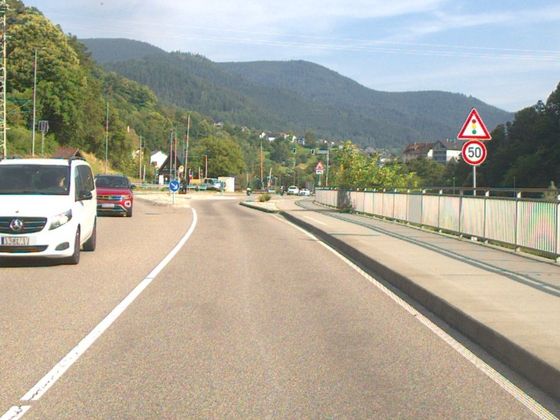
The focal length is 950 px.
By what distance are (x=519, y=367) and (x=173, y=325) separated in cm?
367

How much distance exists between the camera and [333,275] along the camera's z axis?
50.9 ft

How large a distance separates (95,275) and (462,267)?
5.77 m

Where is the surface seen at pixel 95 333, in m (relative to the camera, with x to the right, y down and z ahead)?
(-1.81, 1.15, 9.38)

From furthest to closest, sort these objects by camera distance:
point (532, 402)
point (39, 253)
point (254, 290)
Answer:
1. point (39, 253)
2. point (254, 290)
3. point (532, 402)

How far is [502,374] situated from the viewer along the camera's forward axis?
7.70m

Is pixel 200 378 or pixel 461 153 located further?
pixel 461 153

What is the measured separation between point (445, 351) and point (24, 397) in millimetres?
3869

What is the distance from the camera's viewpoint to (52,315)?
10.6 m

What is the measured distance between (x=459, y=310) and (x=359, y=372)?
10.1 ft

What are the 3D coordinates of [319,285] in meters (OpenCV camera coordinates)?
(0.59, 1.06, 14.14)

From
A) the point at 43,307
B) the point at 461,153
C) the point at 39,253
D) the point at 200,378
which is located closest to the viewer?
the point at 200,378

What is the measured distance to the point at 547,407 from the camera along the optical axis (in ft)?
21.4

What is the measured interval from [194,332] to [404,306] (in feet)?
10.6

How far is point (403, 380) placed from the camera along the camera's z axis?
7.47m

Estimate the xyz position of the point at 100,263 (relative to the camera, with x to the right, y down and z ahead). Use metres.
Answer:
(-3.16, 0.90, 16.78)

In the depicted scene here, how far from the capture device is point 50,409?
6.33m

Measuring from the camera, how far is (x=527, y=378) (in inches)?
292

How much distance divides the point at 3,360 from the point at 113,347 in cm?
103

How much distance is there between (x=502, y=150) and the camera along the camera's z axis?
2325cm

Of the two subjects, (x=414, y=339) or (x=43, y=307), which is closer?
(x=414, y=339)

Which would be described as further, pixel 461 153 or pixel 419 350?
pixel 461 153

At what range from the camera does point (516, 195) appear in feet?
61.9
